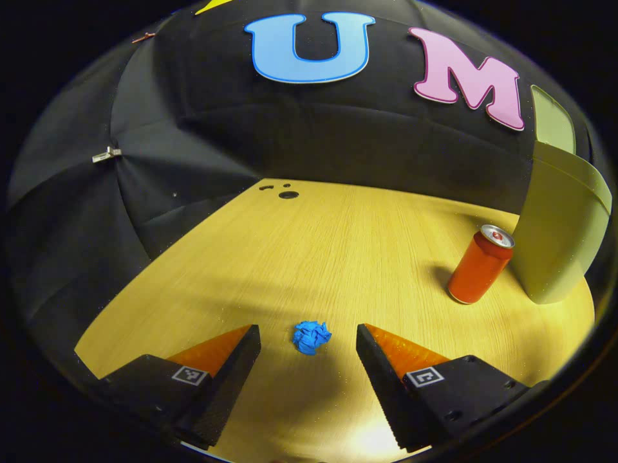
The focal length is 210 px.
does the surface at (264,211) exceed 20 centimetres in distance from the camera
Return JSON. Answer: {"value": true}
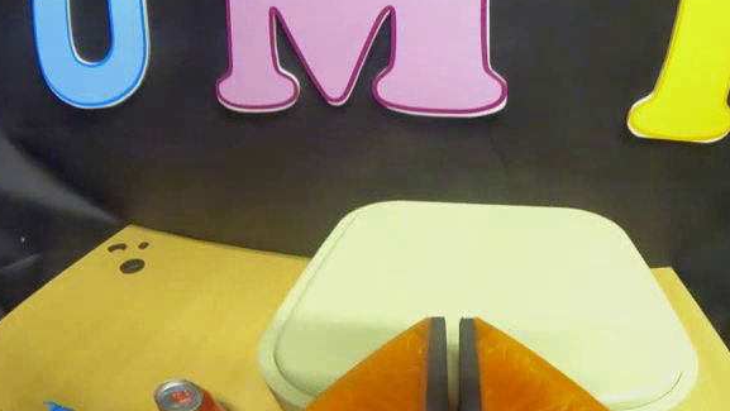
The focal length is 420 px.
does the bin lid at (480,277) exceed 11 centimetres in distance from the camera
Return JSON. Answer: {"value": true}
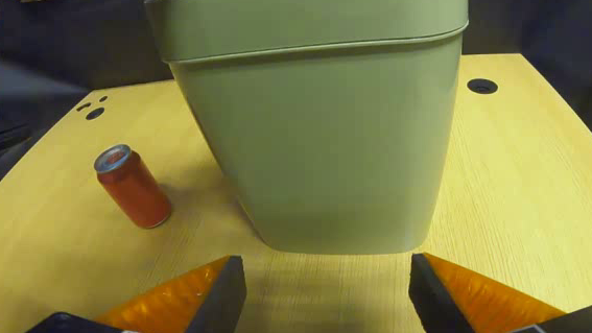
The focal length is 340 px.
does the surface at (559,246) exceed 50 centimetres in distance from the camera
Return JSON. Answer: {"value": false}
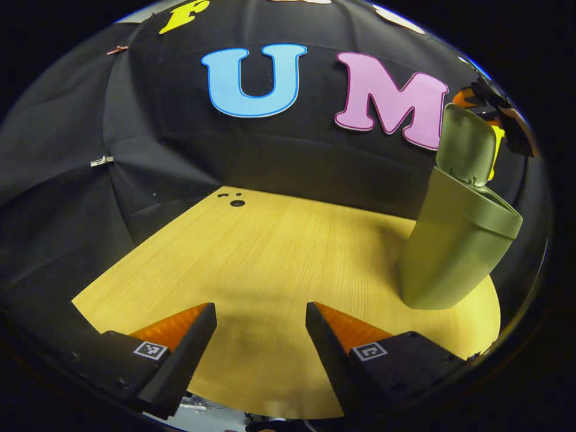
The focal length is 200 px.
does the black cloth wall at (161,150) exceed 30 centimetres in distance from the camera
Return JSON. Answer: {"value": true}
